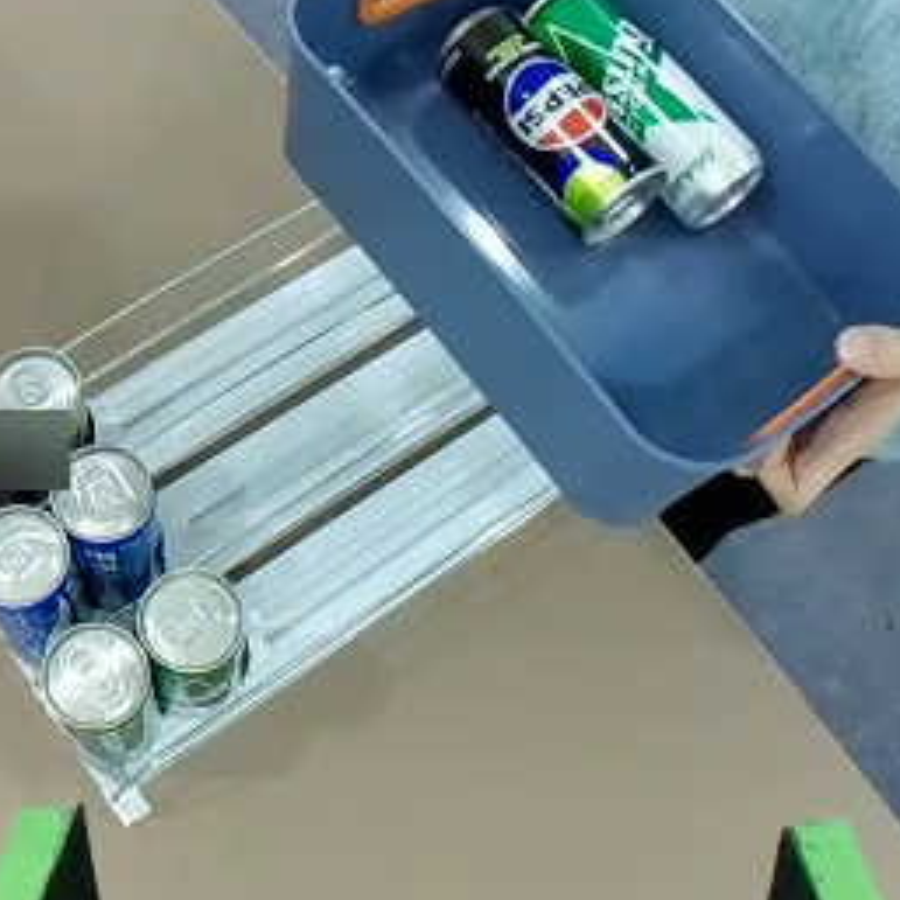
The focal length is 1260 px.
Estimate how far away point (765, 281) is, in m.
0.61
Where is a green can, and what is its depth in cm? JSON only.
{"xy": [712, 166], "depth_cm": 56.7}
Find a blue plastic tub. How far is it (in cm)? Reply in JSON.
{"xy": [649, 358], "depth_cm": 59.2}
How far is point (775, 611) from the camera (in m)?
1.80
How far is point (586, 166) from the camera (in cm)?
56.7
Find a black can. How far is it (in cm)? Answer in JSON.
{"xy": [534, 103], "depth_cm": 57.2}
